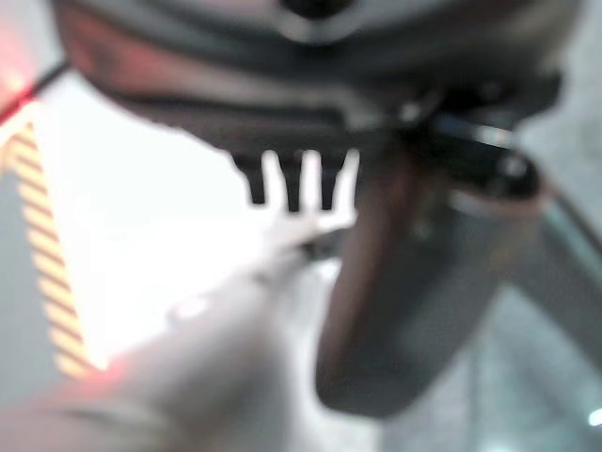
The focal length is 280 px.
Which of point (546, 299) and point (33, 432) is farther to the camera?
point (546, 299)

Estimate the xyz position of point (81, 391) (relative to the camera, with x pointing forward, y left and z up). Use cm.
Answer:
(10.1, 8.3, -5.5)

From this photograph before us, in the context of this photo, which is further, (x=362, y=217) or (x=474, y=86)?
(x=362, y=217)

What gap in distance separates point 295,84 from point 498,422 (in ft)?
2.15

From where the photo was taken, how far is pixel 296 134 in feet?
0.19

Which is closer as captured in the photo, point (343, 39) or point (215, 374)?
point (343, 39)

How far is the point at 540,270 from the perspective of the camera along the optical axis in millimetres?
187

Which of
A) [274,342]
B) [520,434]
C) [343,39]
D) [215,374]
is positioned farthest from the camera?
[520,434]

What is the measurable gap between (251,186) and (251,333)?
107mm

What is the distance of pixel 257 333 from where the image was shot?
202 mm

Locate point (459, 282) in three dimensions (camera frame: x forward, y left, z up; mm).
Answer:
(51, -26, -8)

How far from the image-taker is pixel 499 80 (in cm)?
4.2

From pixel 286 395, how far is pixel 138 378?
0.11 meters

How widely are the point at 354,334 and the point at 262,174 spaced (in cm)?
8.5

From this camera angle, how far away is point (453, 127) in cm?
5.2

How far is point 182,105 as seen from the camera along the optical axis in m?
0.05

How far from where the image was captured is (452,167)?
0.170 feet

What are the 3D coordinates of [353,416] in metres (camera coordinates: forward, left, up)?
(0.092, -0.012, -0.058)

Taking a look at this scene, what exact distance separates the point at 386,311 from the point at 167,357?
120 mm

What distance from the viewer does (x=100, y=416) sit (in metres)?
0.09

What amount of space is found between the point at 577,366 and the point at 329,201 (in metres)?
0.60

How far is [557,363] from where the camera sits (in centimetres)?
48.9

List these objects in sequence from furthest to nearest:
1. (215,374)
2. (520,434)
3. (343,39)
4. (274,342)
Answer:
(520,434) → (274,342) → (215,374) → (343,39)
